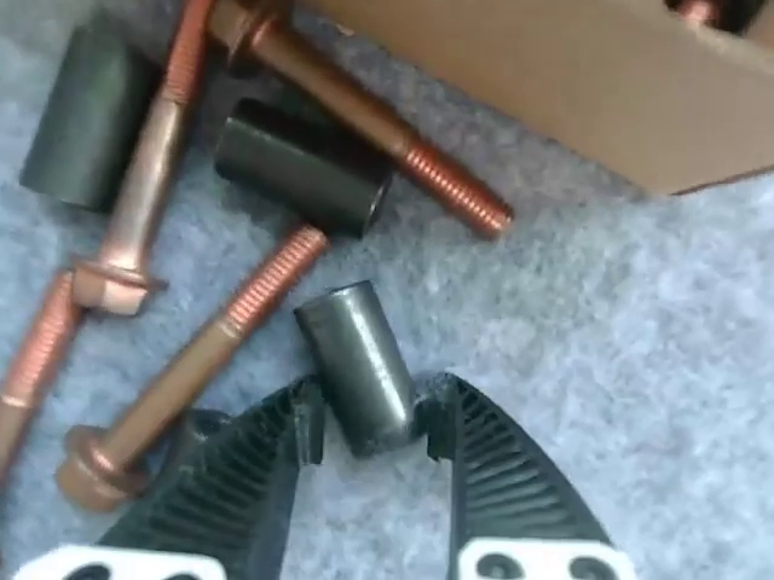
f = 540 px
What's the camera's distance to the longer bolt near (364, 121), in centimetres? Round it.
The camera is 11 centimetres from the longer bolt near (364, 121).
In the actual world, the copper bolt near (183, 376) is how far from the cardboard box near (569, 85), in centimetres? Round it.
About 9 centimetres.
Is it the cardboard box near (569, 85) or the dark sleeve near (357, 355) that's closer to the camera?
the cardboard box
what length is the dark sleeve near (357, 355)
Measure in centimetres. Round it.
Around 3 centimetres long.
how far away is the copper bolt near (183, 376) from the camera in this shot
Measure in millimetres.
113 millimetres, roughly.
